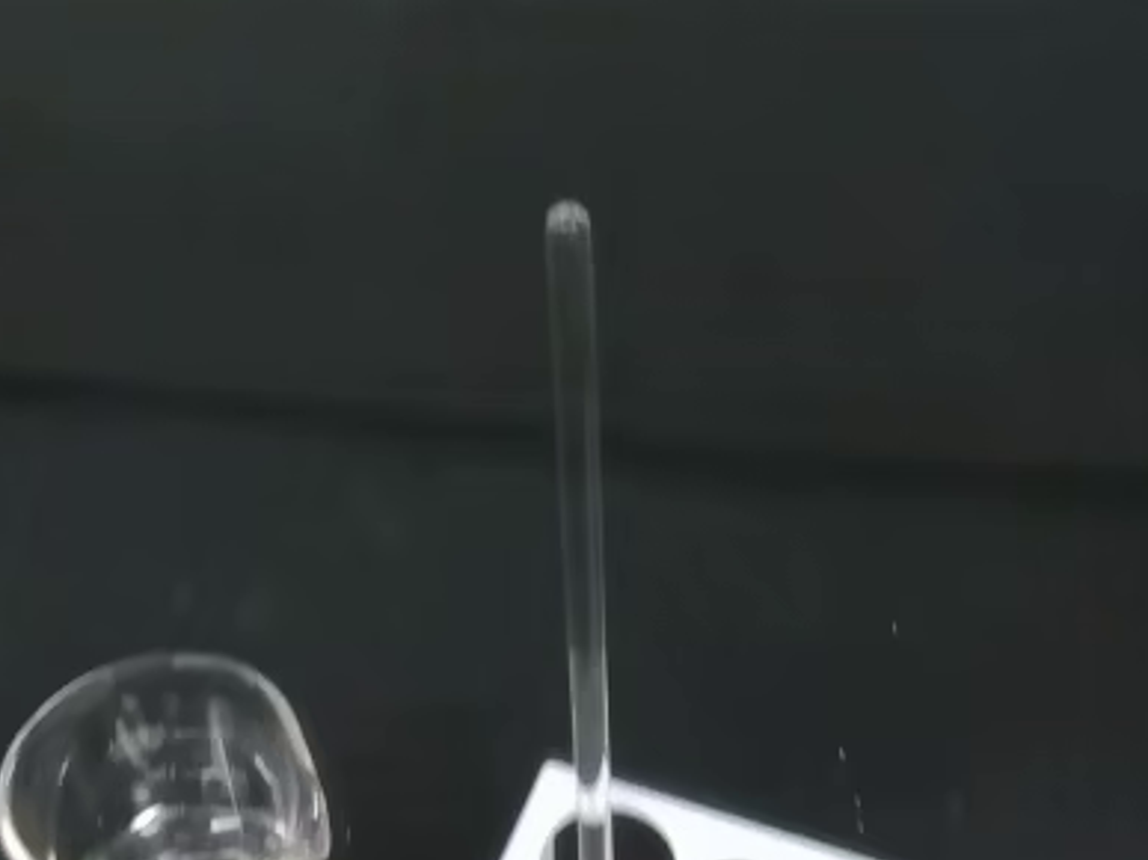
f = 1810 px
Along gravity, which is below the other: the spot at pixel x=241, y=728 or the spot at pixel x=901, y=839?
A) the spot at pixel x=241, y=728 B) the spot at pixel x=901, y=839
B
